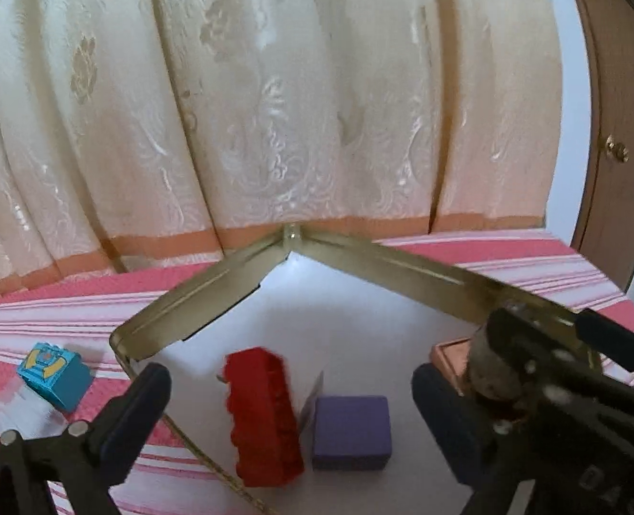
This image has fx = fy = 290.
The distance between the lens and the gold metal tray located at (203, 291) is 21.5 centimetres.
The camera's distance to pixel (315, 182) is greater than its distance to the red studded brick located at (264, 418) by 20.2 centimetres.
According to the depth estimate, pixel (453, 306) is 21.9 centimetres from the camera.
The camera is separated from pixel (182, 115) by 26.3 centimetres.
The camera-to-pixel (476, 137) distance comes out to 29.7 centimetres.
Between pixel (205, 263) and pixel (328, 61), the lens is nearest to pixel (328, 61).
